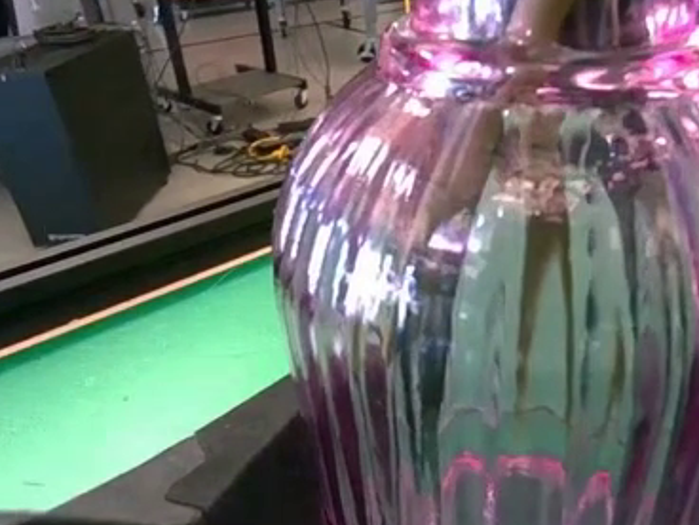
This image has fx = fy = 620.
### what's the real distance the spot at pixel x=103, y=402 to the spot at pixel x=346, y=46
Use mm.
4117 mm

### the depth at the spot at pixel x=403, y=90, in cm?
6.5 cm

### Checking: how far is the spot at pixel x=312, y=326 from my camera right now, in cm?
6.9 cm

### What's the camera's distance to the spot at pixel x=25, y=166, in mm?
1971 mm

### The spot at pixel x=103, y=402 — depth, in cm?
18.6 cm

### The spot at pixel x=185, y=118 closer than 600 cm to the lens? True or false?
true

